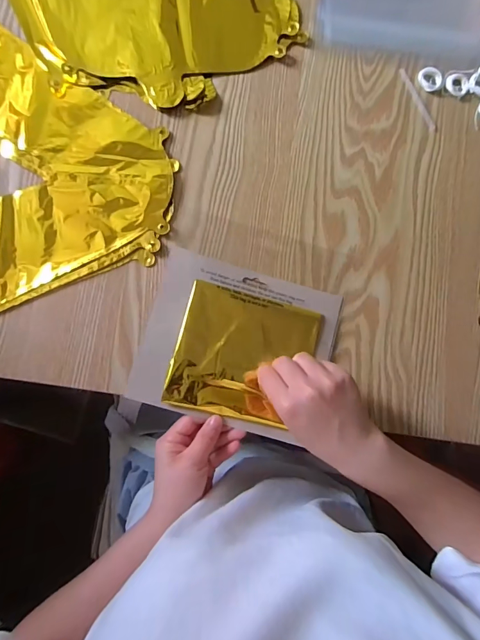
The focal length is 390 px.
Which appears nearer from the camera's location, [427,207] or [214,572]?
[214,572]

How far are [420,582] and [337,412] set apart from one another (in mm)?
128

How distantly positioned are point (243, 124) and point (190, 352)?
0.27 meters

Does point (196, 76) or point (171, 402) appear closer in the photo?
point (171, 402)

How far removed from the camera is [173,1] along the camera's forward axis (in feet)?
1.46

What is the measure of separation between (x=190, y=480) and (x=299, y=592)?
0.14m

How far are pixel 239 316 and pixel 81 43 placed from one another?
0.35 metres

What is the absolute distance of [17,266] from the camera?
41.0 cm

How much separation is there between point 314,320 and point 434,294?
0.14 metres

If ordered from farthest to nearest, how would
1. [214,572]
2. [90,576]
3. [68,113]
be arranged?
1. [68,113]
2. [90,576]
3. [214,572]

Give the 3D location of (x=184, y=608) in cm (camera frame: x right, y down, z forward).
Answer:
(-3.4, 17.6, 23.9)

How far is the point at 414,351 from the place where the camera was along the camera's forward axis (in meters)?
0.43

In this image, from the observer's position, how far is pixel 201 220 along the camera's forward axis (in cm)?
43.1

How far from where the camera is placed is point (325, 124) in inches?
17.72

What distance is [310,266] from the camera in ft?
1.42

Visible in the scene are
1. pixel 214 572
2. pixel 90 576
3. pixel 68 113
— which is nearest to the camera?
pixel 214 572

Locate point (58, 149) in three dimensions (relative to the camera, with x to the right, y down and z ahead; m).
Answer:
(-0.196, -0.184, 0.423)

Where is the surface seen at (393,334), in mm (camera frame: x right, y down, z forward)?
(170, 16, 434)

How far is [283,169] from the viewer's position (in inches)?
17.44

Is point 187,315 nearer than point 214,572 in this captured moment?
No

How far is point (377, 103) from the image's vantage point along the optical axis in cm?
45.5

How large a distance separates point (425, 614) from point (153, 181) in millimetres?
433

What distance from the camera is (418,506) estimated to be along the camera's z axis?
362 millimetres
